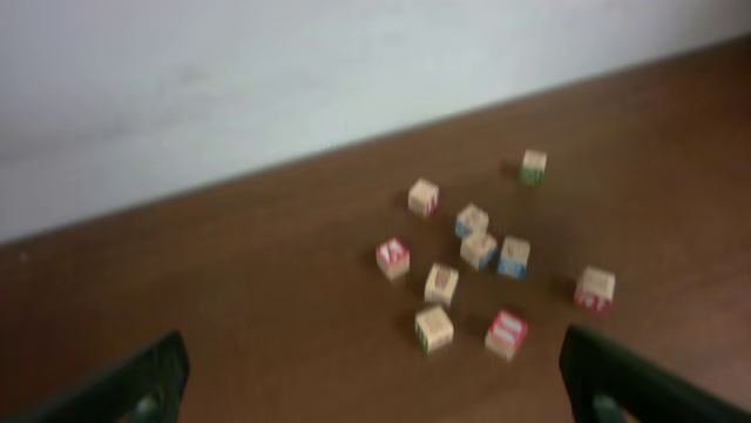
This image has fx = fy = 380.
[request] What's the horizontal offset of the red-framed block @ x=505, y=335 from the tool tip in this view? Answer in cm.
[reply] right 13.2 cm
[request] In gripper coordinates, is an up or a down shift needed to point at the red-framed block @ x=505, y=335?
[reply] down
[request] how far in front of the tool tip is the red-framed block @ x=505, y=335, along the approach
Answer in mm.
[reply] 223 mm
